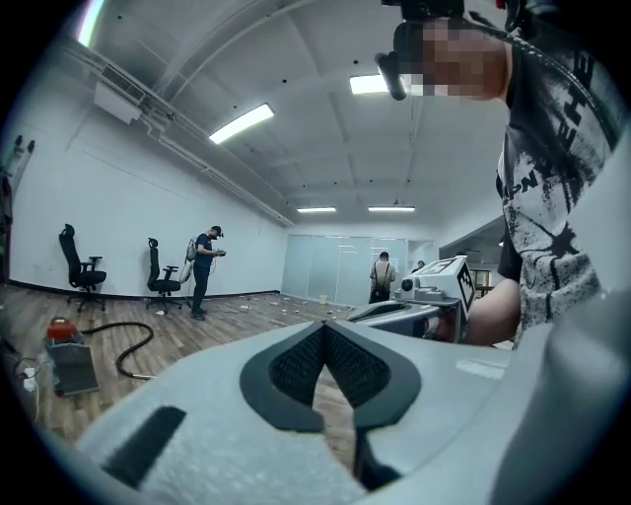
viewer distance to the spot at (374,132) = 2.3 meters
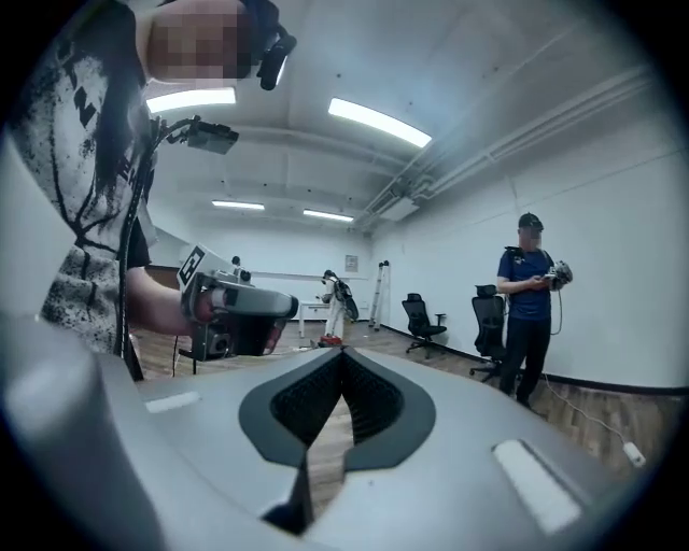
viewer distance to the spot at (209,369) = 1.4 meters
